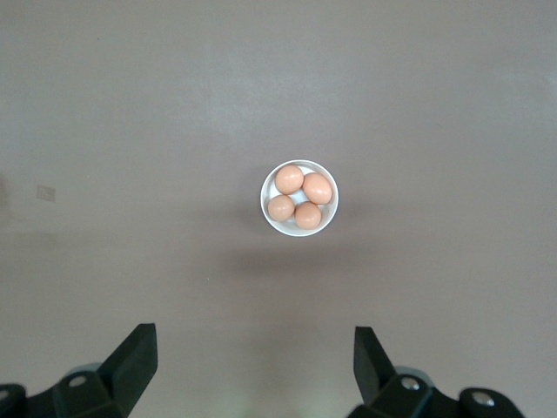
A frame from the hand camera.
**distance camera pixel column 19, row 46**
That's 51.1 cm.

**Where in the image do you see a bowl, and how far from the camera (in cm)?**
column 265, row 210, 52.6 cm

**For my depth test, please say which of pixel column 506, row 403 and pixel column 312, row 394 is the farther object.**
I think pixel column 312, row 394.

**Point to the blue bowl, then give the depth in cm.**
There isn't a blue bowl in this view.

